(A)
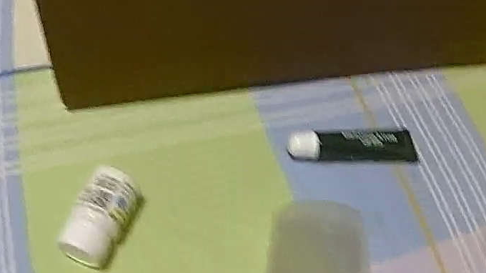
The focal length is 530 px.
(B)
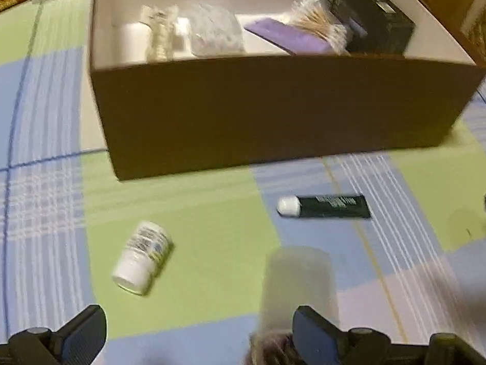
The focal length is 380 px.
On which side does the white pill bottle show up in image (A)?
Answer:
Left
